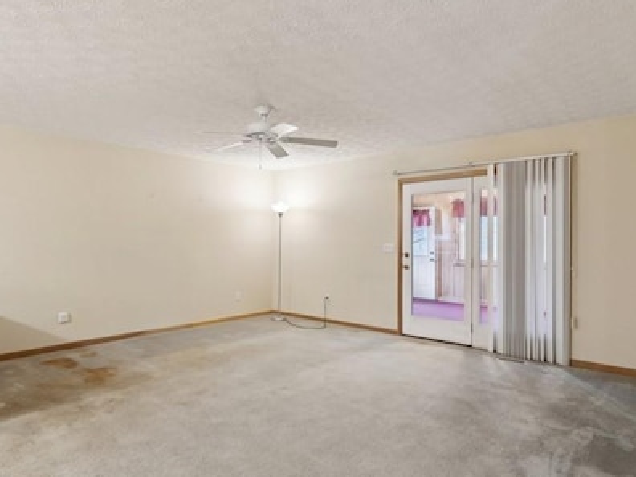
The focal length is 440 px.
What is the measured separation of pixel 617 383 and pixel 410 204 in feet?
9.55

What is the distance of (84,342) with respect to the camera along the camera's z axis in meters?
5.06

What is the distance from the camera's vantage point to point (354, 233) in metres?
6.46

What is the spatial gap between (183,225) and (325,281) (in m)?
2.29

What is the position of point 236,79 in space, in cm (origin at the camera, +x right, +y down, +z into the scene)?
(-62, -120, 326)

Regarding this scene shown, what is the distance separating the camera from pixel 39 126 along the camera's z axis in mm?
4470

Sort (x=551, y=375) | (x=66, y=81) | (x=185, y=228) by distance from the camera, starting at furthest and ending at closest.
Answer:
(x=185, y=228) > (x=551, y=375) > (x=66, y=81)

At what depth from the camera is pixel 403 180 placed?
592 centimetres

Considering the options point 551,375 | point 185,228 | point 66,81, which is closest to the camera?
point 66,81

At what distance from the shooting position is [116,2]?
2.22m

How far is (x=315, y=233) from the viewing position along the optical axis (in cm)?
691

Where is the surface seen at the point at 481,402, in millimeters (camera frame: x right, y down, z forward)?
(1277, 1296, 3531)

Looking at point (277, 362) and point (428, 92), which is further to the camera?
point (277, 362)

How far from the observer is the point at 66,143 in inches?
193

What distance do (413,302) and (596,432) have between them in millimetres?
2965

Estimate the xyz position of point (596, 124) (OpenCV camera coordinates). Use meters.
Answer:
(2.77, -1.14, 4.53)

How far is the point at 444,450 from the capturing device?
2.71 metres

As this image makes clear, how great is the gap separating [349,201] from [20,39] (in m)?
4.56

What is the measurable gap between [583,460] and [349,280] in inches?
162

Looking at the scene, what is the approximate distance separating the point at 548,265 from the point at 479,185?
1.17 m

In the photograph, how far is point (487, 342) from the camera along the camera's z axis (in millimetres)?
5181

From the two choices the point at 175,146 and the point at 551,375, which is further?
the point at 175,146

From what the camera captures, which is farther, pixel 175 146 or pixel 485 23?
pixel 175 146
